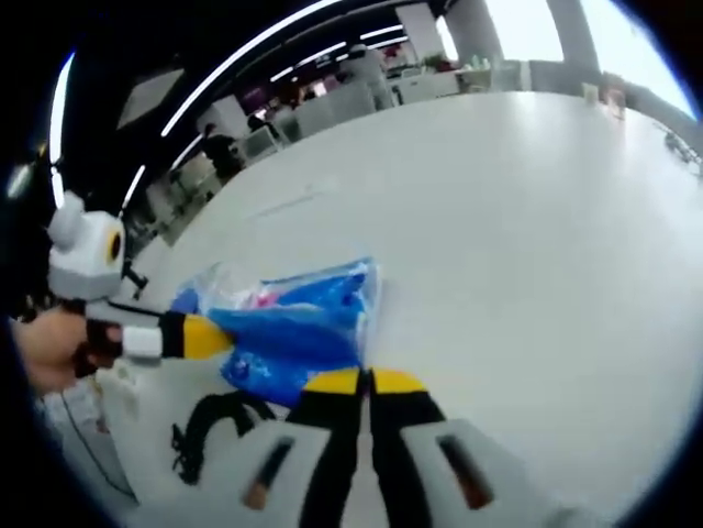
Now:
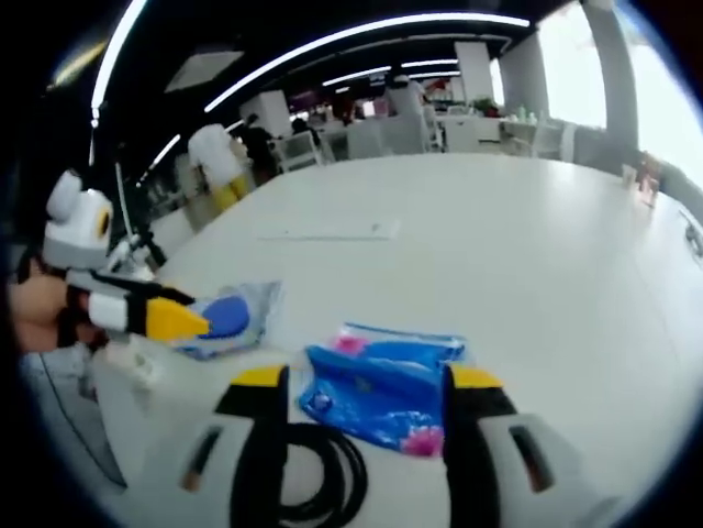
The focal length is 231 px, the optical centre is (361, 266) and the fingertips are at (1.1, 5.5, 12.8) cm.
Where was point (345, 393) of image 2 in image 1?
[257, 353]
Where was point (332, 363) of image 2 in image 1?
[240, 326]
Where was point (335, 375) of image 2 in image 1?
[249, 338]
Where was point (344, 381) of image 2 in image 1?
[258, 342]
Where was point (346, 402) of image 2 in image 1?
[259, 362]
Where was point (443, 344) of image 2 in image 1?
[348, 273]
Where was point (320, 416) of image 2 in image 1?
[239, 382]
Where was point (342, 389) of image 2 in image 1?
[257, 352]
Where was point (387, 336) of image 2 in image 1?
[298, 282]
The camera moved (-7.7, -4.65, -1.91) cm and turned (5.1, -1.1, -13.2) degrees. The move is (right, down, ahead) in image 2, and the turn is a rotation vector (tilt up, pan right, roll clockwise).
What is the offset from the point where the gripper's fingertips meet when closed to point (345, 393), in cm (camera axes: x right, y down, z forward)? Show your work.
Same point in image 1: (257, 353)
Lens distortion: too large to triangulate
Depth ≈ 17.0 cm
Right of the camera ≈ -1.3 cm
Down from the camera ≈ 10.5 cm
Offset = (right, down, depth) - fingertips = (-1.3, 10.5, 17.0) - (1.1, 5.5, 12.8) = (-2.4, 5.0, 4.2) cm
Would the fingertips close on that exact spot? no
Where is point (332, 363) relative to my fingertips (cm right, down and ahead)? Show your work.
Same point in image 1: (240, 326)
Lens distortion: too large to triangulate
Depth ≈ 17.2 cm
Right of the camera ≈ -2.4 cm
Down from the camera ≈ 7.7 cm
Offset = (right, down, depth) - fingertips = (-2.4, 7.7, 17.2) - (1.1, 5.5, 12.8) = (-3.5, 2.2, 4.4) cm
Would the fingertips close on that exact spot? no
